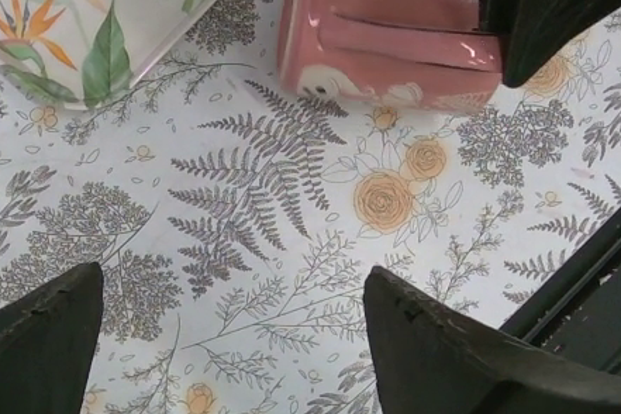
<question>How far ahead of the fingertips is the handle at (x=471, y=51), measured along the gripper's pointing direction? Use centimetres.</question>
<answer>Roughly 13.7 cm.</answer>
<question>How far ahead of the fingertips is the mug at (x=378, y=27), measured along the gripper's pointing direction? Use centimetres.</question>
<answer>Roughly 16.0 cm.</answer>
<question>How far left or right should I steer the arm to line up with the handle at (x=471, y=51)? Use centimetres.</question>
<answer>It comes to 10.9 cm right.</answer>
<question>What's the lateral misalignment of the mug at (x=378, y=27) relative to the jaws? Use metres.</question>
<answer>My estimate is 0.070 m right.</answer>
